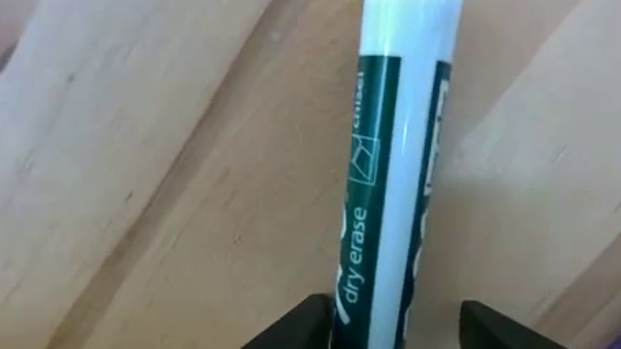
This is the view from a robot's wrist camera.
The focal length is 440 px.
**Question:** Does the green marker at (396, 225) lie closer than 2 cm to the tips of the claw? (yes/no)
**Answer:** No.

